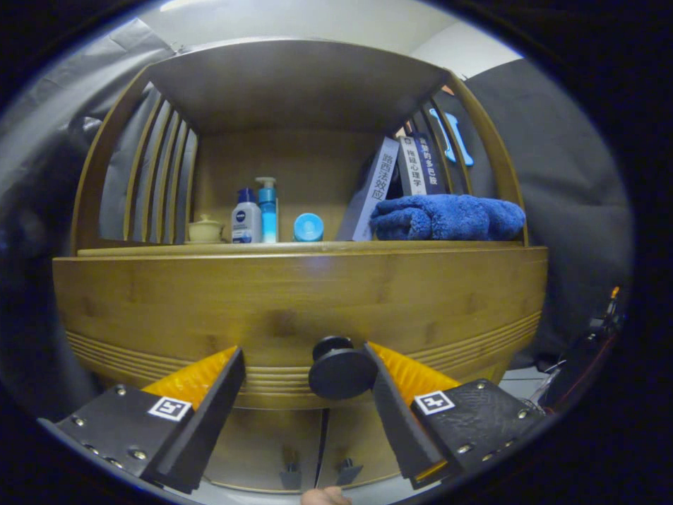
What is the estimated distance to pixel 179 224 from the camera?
0.41 m

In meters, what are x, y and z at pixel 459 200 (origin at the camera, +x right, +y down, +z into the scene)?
(0.132, -0.064, 0.216)

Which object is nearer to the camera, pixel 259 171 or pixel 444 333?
pixel 444 333

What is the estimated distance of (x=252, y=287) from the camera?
14.5cm

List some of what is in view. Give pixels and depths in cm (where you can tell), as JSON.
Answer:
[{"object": "countertop", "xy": [140, 248]}, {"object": "dark round knob", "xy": [340, 371], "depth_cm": 11.6}, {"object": "folded blue towel", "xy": [448, 216], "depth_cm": 20.6}, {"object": "blue cap", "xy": [308, 227], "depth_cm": 23.1}, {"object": "small lidded cup", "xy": [205, 229], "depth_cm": 38.8}]

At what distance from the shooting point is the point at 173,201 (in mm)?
370

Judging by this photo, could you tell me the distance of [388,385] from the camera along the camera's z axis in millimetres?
94

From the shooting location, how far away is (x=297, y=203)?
53.5 centimetres

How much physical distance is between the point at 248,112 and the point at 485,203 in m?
0.52

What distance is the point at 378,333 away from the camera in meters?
0.16

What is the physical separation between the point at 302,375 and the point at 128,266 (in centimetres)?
16.7

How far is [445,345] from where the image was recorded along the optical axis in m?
0.17

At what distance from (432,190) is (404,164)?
3.10 inches

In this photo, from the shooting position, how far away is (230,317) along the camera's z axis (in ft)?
0.46

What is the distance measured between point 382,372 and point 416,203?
193 millimetres

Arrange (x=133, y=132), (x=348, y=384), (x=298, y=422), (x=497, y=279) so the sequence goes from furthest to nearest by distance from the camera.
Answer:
1. (x=133, y=132)
2. (x=497, y=279)
3. (x=298, y=422)
4. (x=348, y=384)

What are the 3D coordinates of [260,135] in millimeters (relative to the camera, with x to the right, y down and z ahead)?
(-186, -363, 518)

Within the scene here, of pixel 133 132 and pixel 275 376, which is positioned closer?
pixel 275 376
